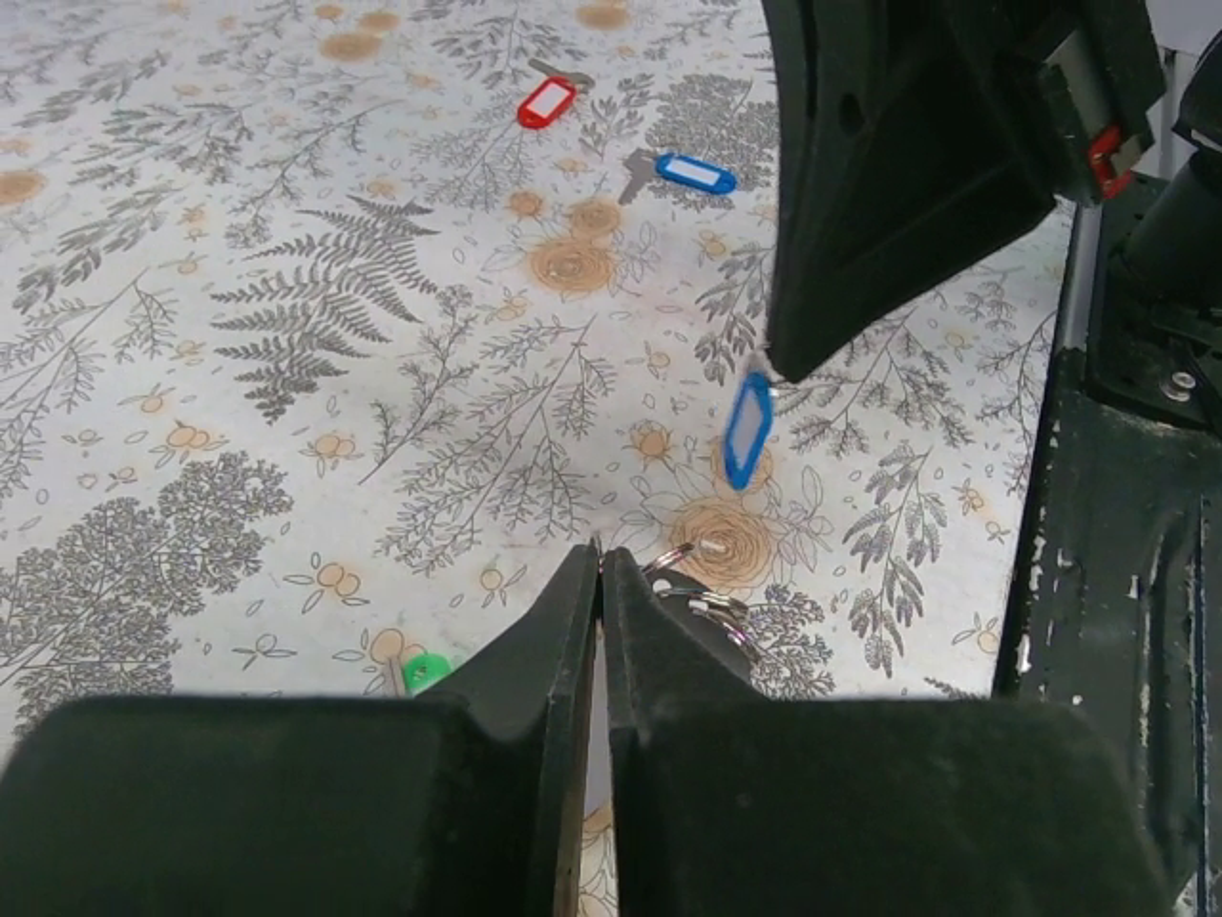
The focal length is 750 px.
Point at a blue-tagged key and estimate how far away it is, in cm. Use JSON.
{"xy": [684, 170], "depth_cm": 42.5}
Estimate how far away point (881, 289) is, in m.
0.201
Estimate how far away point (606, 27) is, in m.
0.530
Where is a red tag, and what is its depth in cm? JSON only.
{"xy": [554, 96], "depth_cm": 45.9}
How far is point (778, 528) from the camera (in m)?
0.293
